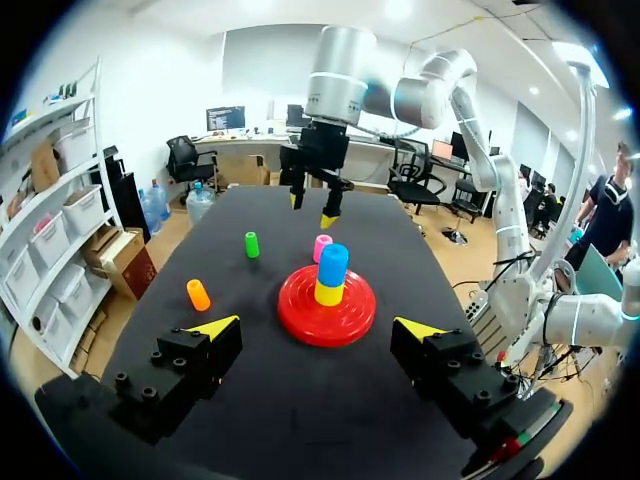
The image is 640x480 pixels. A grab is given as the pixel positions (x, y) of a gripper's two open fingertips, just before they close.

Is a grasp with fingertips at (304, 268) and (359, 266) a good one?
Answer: Yes

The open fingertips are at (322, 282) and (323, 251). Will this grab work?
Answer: Yes

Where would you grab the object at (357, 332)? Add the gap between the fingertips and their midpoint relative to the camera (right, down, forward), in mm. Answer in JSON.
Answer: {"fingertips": [[314, 263], [350, 267]], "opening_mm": 55, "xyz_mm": [8, 32, 325]}

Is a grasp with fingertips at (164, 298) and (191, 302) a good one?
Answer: No

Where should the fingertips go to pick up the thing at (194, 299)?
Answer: [[185, 295], [213, 298]]

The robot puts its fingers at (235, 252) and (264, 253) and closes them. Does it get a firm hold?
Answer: No

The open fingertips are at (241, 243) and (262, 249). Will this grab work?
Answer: Yes

